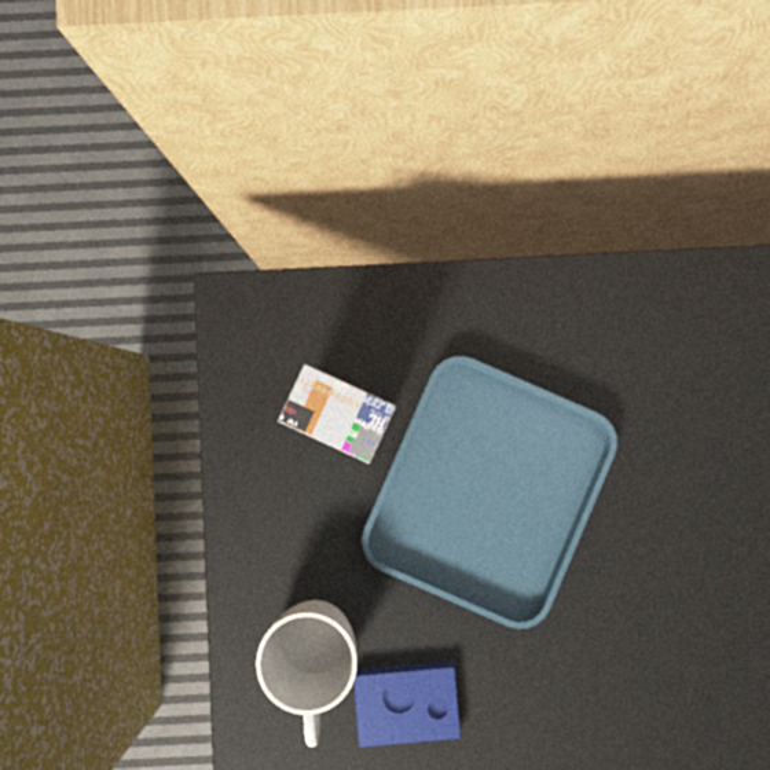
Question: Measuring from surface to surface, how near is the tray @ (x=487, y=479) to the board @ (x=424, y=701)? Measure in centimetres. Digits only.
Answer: 5

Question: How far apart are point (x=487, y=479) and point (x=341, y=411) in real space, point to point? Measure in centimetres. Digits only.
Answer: 18

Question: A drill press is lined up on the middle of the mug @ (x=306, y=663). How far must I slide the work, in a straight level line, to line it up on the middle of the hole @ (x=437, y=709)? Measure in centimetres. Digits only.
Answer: 13

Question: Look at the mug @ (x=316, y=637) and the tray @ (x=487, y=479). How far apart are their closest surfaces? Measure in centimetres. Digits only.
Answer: 5

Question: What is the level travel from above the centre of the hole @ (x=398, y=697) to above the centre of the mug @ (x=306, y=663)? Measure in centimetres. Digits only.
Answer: 9

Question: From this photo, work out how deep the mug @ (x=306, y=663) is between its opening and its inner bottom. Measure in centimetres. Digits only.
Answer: 7

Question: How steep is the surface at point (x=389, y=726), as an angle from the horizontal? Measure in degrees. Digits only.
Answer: 0

